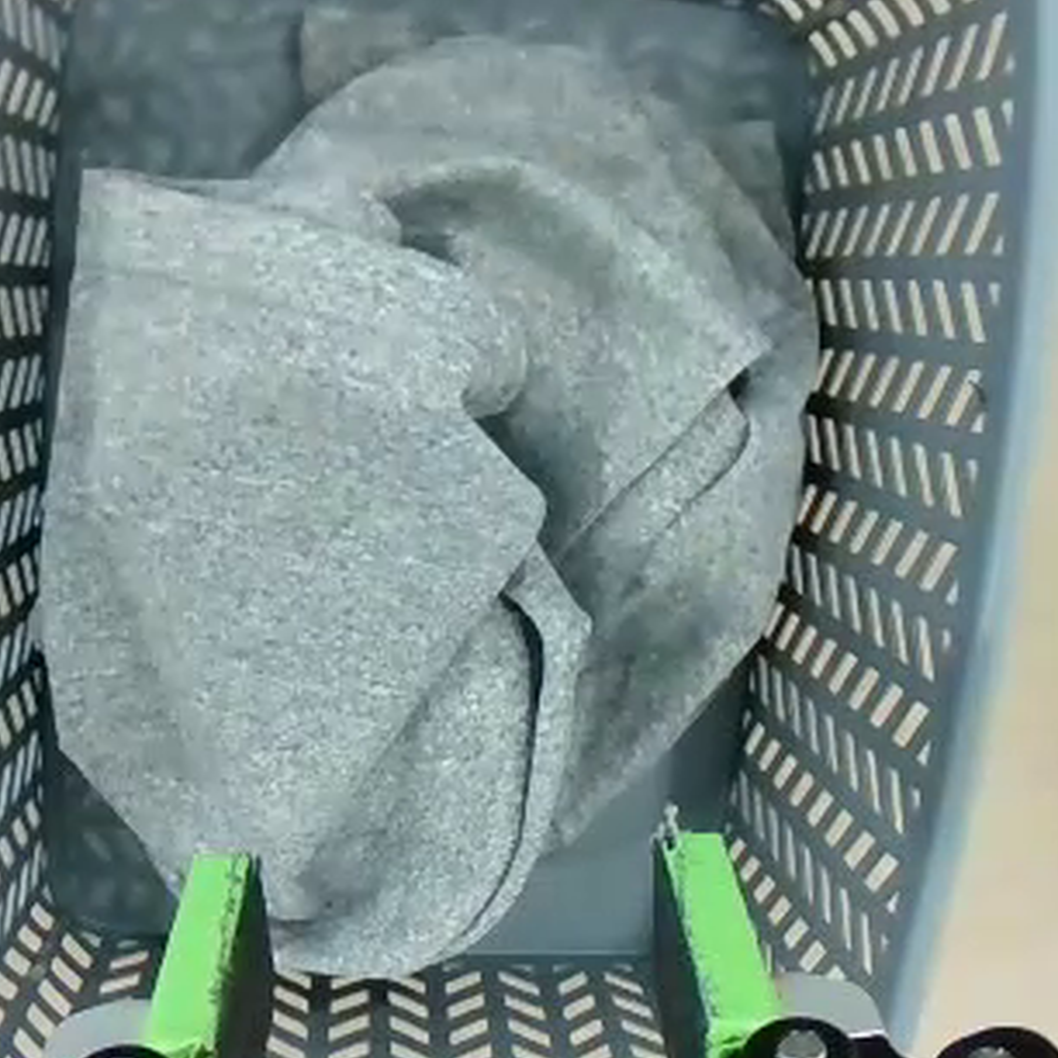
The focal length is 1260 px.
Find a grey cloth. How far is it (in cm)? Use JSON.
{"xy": [427, 468], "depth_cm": 23.8}
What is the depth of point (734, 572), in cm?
28.3
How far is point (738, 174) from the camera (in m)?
0.322
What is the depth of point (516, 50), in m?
0.268
